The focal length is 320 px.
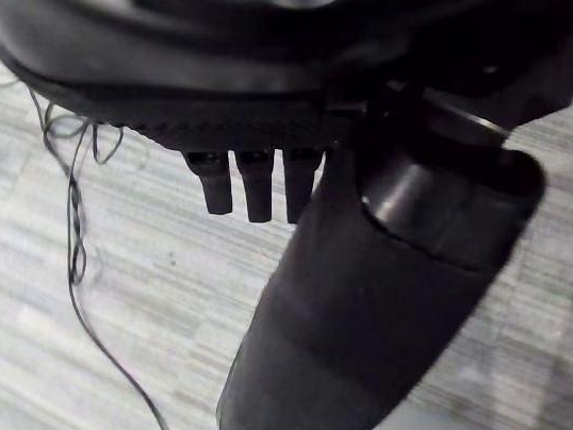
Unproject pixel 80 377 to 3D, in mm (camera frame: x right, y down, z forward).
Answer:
(-392, 309, 622)

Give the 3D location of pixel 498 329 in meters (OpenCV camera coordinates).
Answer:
(0.381, 0.205, 0.572)

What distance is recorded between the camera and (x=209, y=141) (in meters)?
0.088

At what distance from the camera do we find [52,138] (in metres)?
0.722

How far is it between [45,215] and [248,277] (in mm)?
453

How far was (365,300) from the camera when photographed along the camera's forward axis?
62 mm

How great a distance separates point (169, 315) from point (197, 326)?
59mm

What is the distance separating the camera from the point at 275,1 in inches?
1.67

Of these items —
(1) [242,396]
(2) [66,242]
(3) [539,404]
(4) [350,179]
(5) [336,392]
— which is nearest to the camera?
(4) [350,179]

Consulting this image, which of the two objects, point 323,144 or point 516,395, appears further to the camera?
point 516,395

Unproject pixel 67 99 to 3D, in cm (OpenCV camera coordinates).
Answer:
(-4.0, -2.1, 5.9)

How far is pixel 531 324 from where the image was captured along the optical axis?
0.568m

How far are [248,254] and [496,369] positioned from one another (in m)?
0.492

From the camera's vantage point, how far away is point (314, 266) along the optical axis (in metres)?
0.065

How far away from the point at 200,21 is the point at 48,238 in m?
0.799

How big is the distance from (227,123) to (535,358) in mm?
714

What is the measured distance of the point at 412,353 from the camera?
0.214 ft

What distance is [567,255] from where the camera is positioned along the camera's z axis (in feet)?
1.908

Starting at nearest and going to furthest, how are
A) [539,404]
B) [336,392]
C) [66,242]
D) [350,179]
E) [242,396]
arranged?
[350,179], [336,392], [242,396], [539,404], [66,242]

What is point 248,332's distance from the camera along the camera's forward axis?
0.093 metres

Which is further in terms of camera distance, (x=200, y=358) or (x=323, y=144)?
(x=200, y=358)

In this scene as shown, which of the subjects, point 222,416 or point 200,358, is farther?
point 200,358

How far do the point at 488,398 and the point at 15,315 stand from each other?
0.909m
